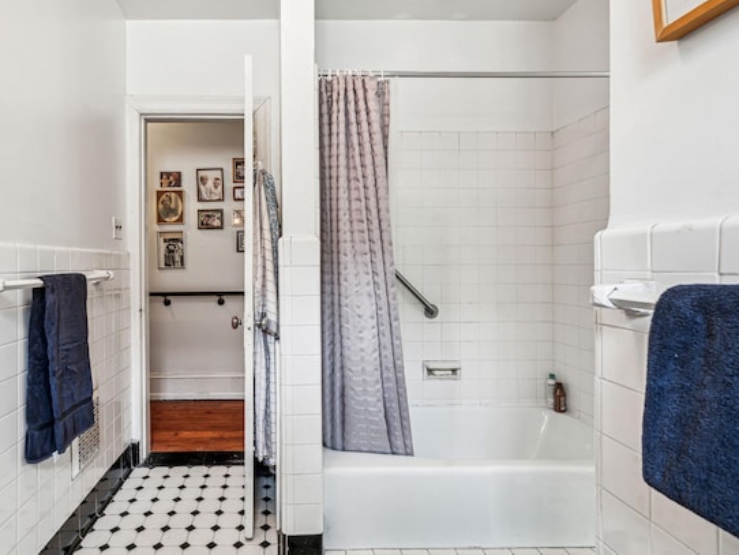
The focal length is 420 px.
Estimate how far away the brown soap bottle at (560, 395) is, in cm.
220.9
